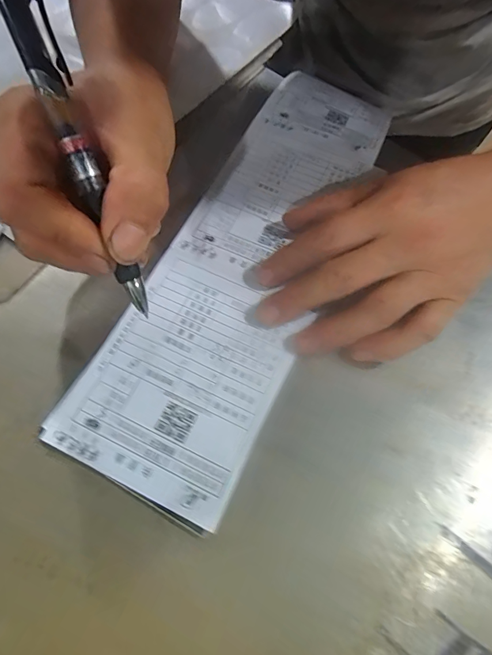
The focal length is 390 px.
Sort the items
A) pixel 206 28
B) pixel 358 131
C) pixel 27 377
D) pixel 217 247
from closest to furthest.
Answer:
1. pixel 27 377
2. pixel 217 247
3. pixel 358 131
4. pixel 206 28

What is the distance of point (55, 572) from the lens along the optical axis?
167 mm

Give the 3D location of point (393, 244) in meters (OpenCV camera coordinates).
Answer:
(0.072, -0.041, 0.193)

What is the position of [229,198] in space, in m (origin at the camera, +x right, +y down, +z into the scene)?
(-0.012, -0.086, 0.255)

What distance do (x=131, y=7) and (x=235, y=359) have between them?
21.1cm

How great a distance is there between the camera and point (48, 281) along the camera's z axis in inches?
8.67

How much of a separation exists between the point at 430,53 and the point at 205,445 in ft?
1.52

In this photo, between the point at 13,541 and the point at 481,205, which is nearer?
the point at 13,541

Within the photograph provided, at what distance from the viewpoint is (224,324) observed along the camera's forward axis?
21.5 cm

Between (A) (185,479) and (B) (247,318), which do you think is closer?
(A) (185,479)

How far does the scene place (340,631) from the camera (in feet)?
0.53

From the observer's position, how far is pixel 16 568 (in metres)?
0.16

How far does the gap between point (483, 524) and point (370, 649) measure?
0.08 meters

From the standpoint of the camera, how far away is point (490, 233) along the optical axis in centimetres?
21.0

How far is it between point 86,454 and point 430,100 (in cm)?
52.8

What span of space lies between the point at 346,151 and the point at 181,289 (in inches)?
6.36

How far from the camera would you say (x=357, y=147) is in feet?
0.92

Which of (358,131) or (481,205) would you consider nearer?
(481,205)

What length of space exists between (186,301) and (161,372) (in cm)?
4.4

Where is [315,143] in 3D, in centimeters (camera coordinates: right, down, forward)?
(4.9, -13.3, 28.0)

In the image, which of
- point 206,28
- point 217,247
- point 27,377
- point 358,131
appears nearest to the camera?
point 27,377

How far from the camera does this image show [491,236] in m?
0.21

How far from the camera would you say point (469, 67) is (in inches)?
17.25
